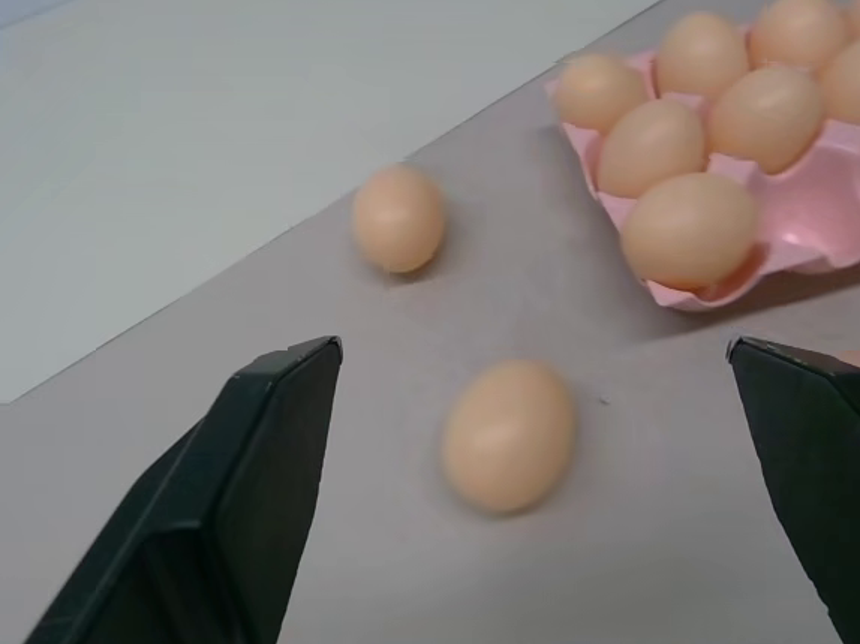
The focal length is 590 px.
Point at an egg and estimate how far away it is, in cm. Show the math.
Location: (511, 424)
Opposite edges: (509, 361), (509, 512)
Span in the image = 512 - 361 = 151 px
Actual span: about 4.5 cm
Distance from the camera = focal length * actual span / span in the image = 590 * 4.5 / 151 = 17.6 cm
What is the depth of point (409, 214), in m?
0.23
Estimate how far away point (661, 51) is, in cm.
26.3
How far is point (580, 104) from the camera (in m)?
0.25
